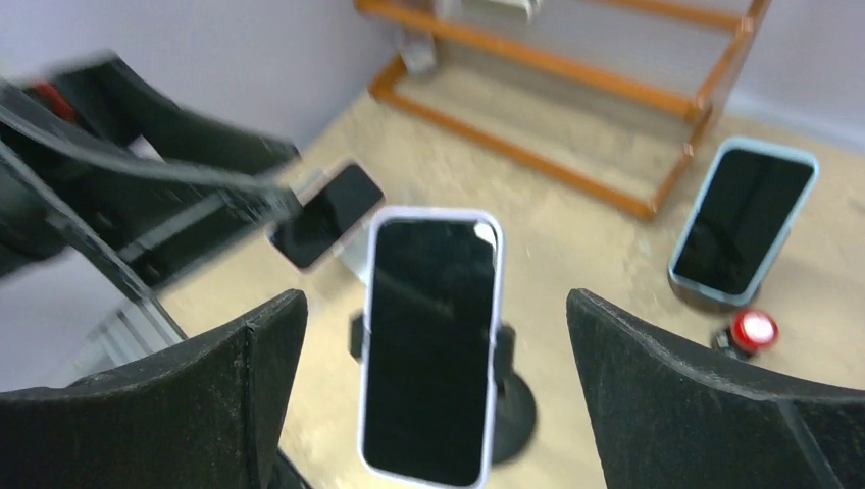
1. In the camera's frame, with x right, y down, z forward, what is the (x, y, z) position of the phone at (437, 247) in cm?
(-0.2, -0.3, 23.9)
